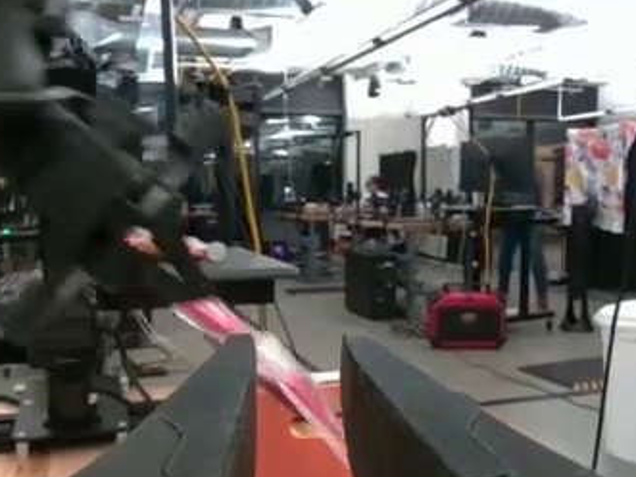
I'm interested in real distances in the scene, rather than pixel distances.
Find the distance between pixel (x=220, y=389) and pixel (x=4, y=341). Use a full sentence.
Answer: The estimated distance from pixel (x=4, y=341) to pixel (x=220, y=389) is 91.5 centimeters.
Camera distance of pixel (x=4, y=341)? Use a full sentence.
Answer: Pixel (x=4, y=341) sits 86.7 centimeters from the camera.
What depth does the camera see pixel (x=220, y=389) at? Use a full sentence.
Answer: From where the picture was taken, pixel (x=220, y=389) is about 8.1 centimeters away.
What distance separates pixel (x=54, y=312) from the camera? Use a full sentence.
Answer: Relative to the camera, pixel (x=54, y=312) sits at a depth of 34.2 centimeters.
Camera distance of pixel (x=179, y=476)? Use a full sentence.
Answer: The camera is separated from pixel (x=179, y=476) by 5.9 centimeters.
How far back from the lens is pixel (x=471, y=54)? Use a full sentence.
Answer: From the viewpoint of this photo, pixel (x=471, y=54) is 539.8 centimeters away.
How far back from the lens is pixel (x=417, y=56)? Use a full sentence.
Answer: Pixel (x=417, y=56) lies at roughly 537.3 centimeters from the camera.
